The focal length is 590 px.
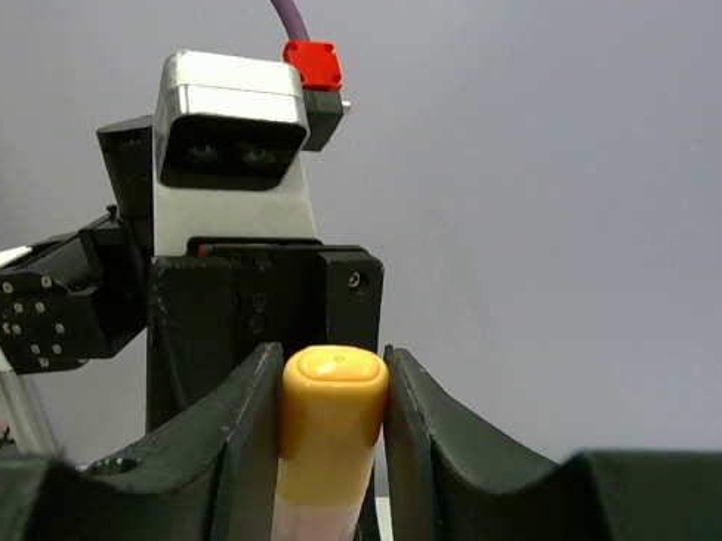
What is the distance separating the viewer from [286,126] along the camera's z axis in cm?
17.6

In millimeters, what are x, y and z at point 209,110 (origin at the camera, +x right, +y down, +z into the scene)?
(-43, -45, 164)

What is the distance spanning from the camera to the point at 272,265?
0.199 metres

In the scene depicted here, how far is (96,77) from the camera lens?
54.4 cm

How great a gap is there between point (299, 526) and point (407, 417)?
0.056 metres

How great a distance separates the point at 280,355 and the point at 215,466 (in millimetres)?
63

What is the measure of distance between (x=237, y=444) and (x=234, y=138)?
115mm

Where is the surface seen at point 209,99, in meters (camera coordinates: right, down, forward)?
(-0.043, -0.049, 0.165)

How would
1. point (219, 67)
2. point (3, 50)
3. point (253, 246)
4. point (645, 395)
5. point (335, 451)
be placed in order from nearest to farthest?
point (335, 451), point (219, 67), point (253, 246), point (3, 50), point (645, 395)

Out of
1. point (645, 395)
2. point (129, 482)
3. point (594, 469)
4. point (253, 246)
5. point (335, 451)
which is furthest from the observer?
point (645, 395)

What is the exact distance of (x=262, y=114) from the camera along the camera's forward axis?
171mm

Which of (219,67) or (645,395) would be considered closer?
(219,67)

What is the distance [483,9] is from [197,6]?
0.819ft

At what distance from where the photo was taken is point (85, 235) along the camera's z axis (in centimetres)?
26.9

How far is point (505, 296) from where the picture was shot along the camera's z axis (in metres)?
0.616

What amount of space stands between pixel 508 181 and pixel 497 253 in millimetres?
75

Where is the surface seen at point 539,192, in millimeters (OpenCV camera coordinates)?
(170, -74, 568)

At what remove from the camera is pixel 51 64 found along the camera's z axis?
54.1 cm

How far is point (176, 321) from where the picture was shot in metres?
0.173

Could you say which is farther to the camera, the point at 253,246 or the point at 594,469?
the point at 253,246

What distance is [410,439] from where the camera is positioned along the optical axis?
88mm

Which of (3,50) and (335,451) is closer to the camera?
(335,451)

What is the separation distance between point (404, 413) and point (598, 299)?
0.563 m
